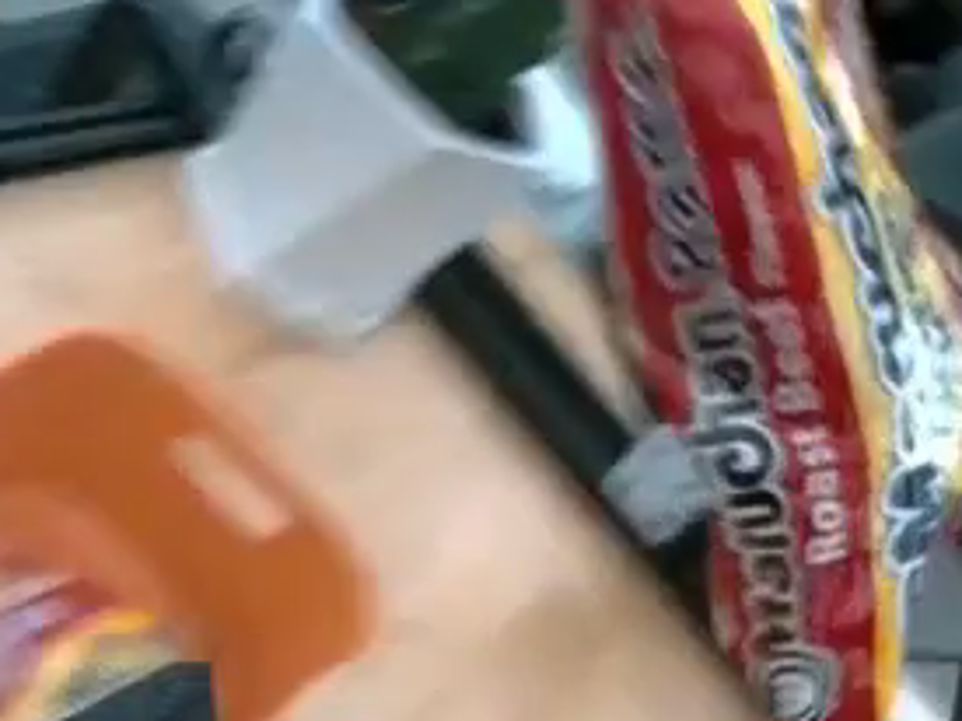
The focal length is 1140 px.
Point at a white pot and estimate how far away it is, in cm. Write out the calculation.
Location: (344, 190)
Endpoints: (269, 46), (447, 258)
Span in the image = sqrt((447 - 269)^2 + (258 - 46)^2) = 277 px
Real span: about 12.4 cm
Depth = focal length * real span / span in the image = 1140 * 12.4 / 277 = 51.0 cm
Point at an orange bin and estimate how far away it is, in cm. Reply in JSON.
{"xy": [82, 449], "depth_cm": 39.3}
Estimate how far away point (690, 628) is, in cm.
66.7
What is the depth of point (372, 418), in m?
0.576
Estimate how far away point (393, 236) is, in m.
0.528
